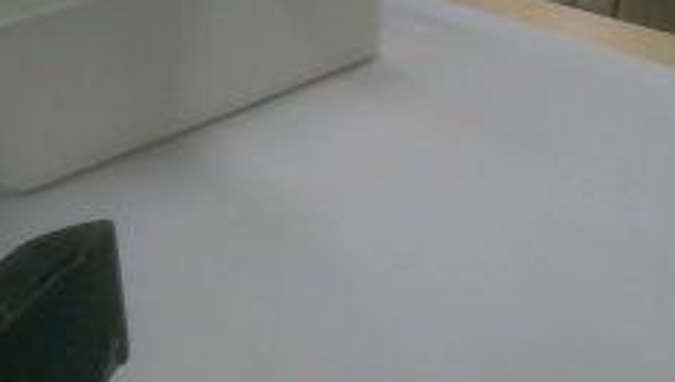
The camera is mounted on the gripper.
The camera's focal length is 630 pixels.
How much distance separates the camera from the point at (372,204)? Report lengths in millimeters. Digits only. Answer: 320
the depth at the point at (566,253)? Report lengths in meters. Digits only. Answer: 0.277
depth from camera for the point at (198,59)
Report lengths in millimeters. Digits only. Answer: 370
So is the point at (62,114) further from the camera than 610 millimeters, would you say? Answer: no
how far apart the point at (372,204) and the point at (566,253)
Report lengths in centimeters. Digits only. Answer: 9.7
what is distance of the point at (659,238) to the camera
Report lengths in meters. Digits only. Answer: 0.279
